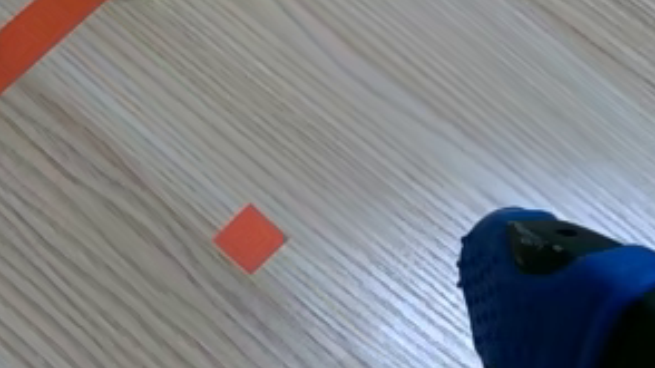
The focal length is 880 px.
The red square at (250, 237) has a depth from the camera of 31.6 centimeters.
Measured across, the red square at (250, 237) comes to 2.0 centimeters.
